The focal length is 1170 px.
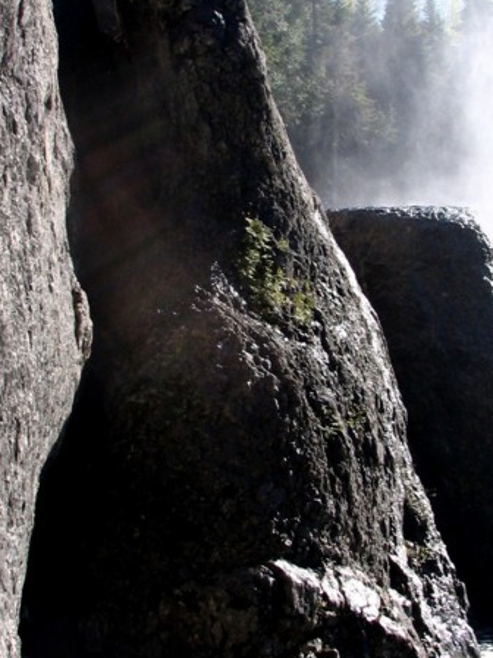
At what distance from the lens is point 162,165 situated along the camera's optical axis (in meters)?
7.29

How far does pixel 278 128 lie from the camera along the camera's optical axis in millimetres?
7763

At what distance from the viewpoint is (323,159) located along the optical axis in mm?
54369

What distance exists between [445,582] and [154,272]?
2910 millimetres

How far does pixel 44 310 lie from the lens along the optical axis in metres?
4.80

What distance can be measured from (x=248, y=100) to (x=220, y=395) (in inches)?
86.3

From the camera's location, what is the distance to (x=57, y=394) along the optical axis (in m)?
5.01

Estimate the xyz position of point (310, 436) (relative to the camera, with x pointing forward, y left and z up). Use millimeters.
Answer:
(6475, -352, -592)

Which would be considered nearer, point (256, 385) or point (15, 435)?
point (15, 435)

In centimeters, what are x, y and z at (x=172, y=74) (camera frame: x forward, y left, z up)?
(740, 47, 161)

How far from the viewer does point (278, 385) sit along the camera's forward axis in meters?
6.43

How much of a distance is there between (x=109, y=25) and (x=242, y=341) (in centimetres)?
270

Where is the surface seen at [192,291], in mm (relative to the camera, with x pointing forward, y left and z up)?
(6698, 304, 214)

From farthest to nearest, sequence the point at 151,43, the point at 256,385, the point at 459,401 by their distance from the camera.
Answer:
the point at 459,401, the point at 151,43, the point at 256,385

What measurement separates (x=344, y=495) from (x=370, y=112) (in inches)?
2033

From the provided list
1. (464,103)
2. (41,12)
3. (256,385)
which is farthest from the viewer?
(464,103)

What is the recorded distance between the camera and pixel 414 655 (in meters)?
6.57

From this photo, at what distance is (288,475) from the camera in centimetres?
625

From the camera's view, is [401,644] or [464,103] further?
[464,103]

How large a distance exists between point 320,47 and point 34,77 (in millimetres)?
59562

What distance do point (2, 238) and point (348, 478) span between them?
10.2 ft

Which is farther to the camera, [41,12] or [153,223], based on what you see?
[153,223]

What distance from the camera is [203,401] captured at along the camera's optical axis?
624 centimetres
